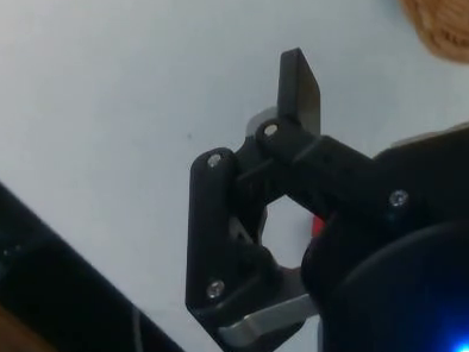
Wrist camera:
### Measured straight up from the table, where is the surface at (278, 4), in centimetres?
About 0 centimetres.

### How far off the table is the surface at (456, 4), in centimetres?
About 4 centimetres.

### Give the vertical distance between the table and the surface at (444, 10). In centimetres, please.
About 5 centimetres.

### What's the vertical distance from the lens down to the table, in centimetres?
About 40 centimetres.

